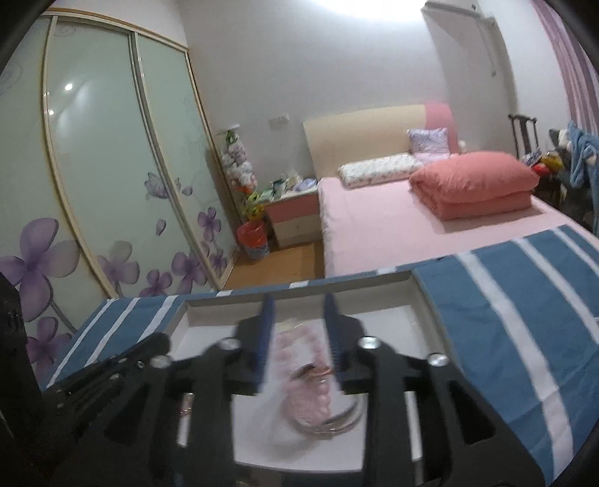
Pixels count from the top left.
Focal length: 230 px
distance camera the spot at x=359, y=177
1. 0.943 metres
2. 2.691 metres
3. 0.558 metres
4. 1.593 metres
4. 1.593 metres
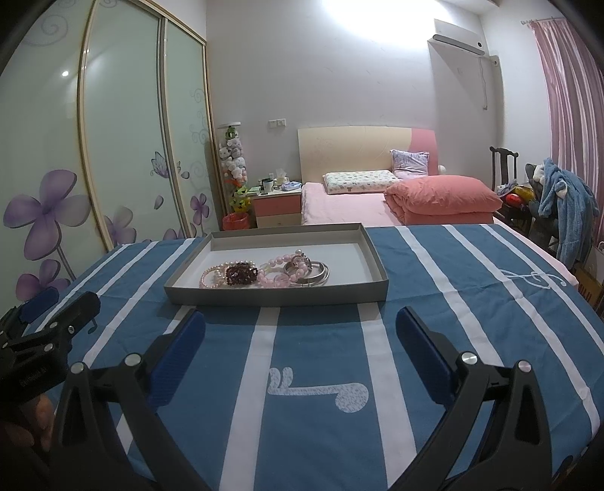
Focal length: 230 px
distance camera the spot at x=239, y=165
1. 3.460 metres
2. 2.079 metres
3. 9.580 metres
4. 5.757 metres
2. 2.079 metres
